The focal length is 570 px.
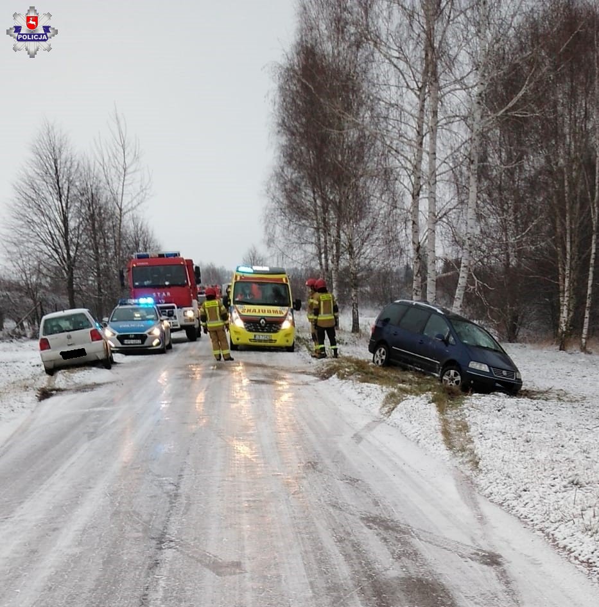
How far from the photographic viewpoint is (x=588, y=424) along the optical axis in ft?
25.1

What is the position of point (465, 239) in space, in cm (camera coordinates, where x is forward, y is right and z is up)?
(1495, 435, 169)

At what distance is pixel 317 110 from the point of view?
69.4 ft

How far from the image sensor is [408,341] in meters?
12.9

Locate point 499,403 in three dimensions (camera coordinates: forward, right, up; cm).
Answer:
(875, 307, -153)

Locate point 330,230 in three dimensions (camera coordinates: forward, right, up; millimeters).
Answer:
(25156, 1363, 3238)

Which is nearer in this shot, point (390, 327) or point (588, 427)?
point (588, 427)

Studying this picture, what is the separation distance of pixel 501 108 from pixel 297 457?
1461 centimetres

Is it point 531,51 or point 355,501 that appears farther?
point 531,51

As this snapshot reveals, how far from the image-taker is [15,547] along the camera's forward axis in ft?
13.0

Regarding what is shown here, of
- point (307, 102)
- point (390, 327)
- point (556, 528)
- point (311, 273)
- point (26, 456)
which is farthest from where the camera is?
point (311, 273)

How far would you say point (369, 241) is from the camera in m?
25.6

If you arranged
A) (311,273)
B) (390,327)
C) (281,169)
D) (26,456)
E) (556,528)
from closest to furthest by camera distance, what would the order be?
(556,528)
(26,456)
(390,327)
(281,169)
(311,273)

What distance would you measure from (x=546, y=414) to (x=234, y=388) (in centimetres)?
540

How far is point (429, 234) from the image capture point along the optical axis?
15336mm

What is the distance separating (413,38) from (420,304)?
7.02 metres

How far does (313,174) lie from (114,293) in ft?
70.2

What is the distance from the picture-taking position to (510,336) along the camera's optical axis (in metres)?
27.0

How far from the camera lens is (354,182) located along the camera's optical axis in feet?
70.9

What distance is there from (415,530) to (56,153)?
3108cm

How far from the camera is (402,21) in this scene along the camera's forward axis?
580 inches

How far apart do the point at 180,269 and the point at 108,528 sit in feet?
61.0

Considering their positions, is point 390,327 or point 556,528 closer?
point 556,528
